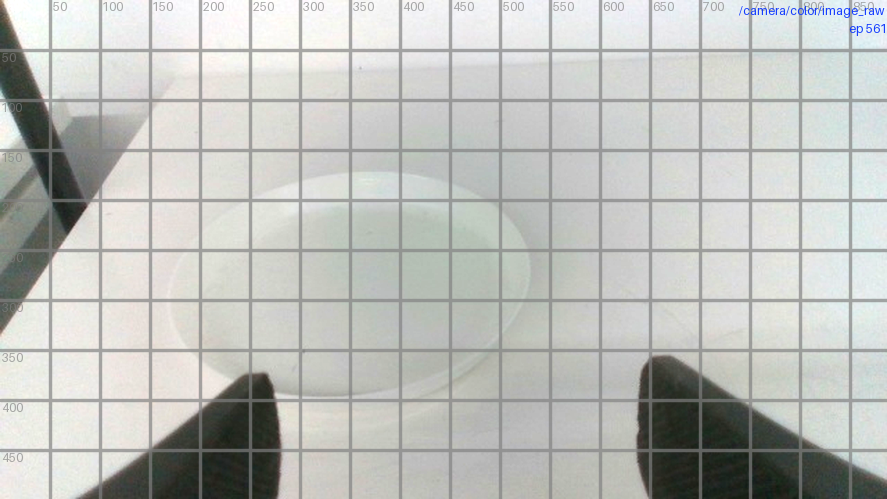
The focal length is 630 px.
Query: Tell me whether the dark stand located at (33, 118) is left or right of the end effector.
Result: left
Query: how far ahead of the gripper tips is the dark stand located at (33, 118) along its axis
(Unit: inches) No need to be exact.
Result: 11
